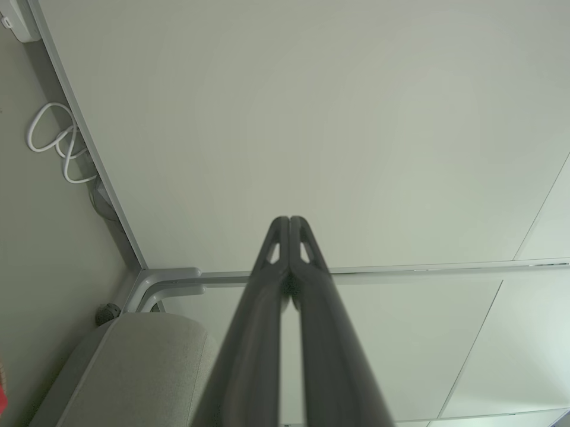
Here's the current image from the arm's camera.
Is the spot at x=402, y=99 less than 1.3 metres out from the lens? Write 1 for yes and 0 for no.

1

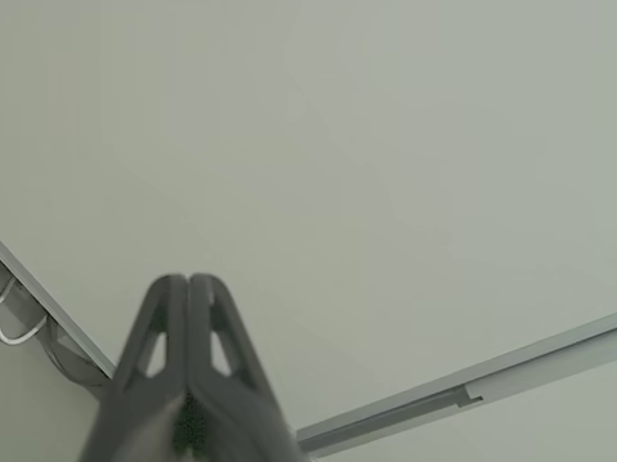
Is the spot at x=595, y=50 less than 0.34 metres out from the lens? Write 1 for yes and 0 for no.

0

